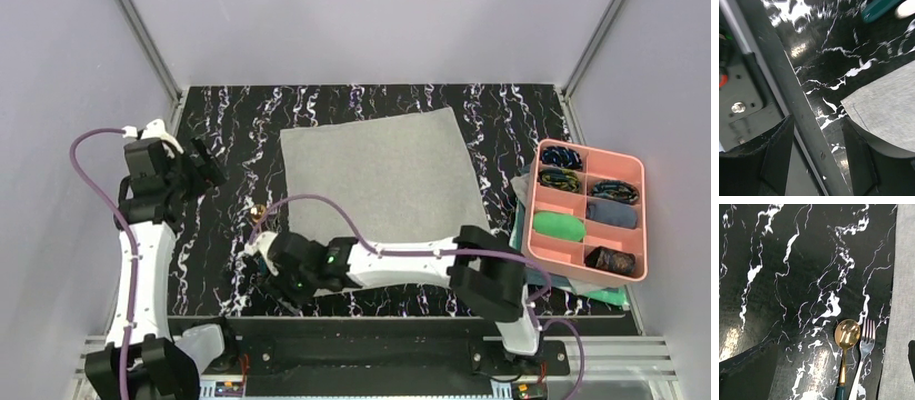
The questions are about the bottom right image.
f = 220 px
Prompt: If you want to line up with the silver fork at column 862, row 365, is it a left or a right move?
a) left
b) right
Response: b

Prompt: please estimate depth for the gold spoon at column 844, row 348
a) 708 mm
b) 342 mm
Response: b

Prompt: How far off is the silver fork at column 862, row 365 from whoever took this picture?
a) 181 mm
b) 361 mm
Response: b

